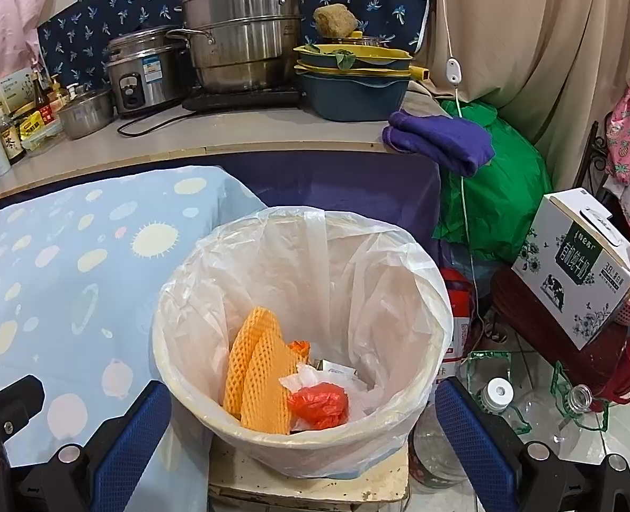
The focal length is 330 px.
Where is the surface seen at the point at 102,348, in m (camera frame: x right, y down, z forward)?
(-0.210, 0.086, 0.265)

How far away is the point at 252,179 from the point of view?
66.5 centimetres

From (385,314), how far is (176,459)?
26.3cm

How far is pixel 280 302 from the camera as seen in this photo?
42.3cm

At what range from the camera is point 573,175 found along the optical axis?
77.4 cm

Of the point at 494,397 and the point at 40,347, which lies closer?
the point at 40,347

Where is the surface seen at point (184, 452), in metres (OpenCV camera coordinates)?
(-0.126, 0.185, 0.255)

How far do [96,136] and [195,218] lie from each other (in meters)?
0.62

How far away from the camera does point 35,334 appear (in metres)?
0.27

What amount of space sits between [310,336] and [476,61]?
2.783 feet

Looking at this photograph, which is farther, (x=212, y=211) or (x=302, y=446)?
(x=212, y=211)

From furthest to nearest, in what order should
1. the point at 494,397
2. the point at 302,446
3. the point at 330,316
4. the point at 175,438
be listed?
the point at 494,397 → the point at 330,316 → the point at 175,438 → the point at 302,446

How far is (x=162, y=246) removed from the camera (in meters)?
0.38

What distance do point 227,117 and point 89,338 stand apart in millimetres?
553

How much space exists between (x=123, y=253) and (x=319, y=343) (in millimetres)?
297

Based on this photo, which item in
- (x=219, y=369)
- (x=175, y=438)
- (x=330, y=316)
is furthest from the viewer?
(x=330, y=316)

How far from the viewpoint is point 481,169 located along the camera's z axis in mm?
643

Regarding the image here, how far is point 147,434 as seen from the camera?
8.1cm

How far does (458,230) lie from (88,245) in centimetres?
73.7

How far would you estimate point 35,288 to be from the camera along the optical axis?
1.067ft

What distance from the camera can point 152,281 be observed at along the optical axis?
1.103ft

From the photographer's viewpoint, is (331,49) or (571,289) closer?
(571,289)

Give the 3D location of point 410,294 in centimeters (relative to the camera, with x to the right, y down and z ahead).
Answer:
(9.1, 3.6, 30.0)
